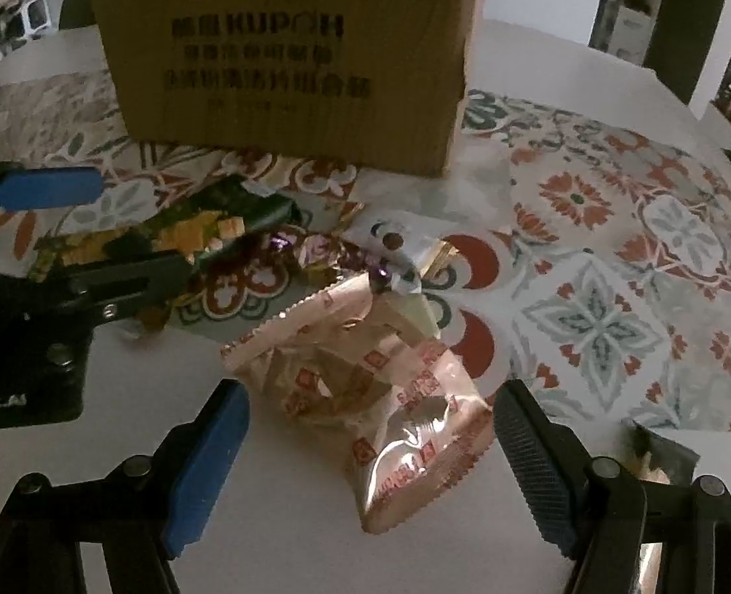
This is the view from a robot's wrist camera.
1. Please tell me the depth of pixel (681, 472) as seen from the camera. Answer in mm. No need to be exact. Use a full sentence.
The distance from the camera to pixel (681, 472) is 113 millimetres.
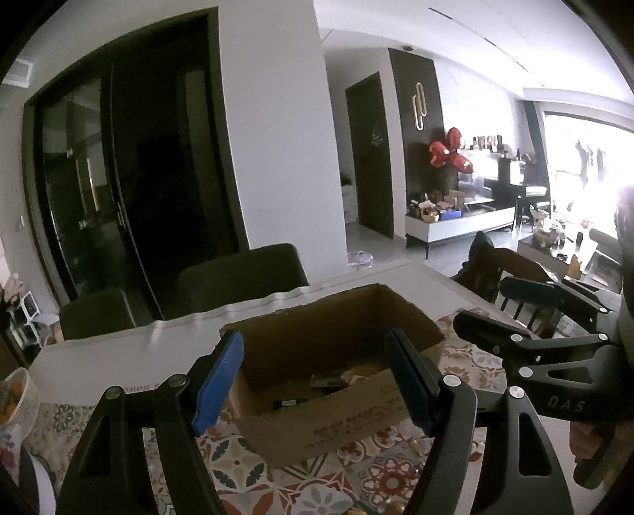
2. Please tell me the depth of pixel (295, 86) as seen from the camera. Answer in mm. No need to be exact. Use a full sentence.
The distance from the camera to pixel (295, 86) is 1076 millimetres.
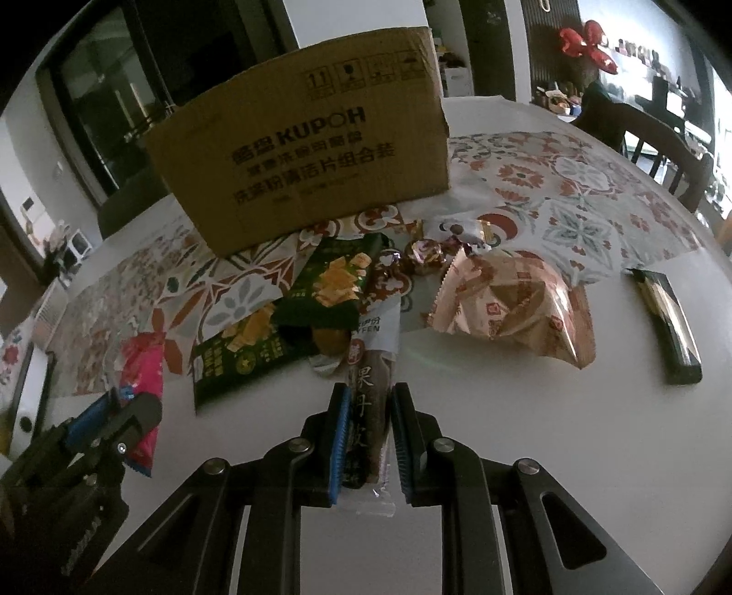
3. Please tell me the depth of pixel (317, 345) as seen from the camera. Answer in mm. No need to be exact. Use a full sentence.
The distance from the camera to pixel (317, 345) is 155 millimetres.
